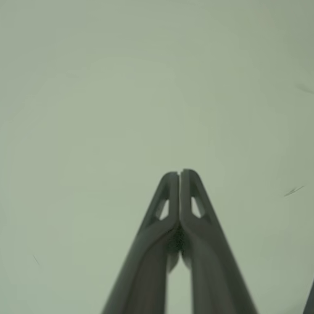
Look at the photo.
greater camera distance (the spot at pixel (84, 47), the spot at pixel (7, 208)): The spot at pixel (7, 208)
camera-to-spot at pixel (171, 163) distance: 0.617m
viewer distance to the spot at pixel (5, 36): 0.460m
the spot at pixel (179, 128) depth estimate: 0.574m
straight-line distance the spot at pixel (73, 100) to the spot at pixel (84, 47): 0.093m
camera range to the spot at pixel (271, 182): 0.668m
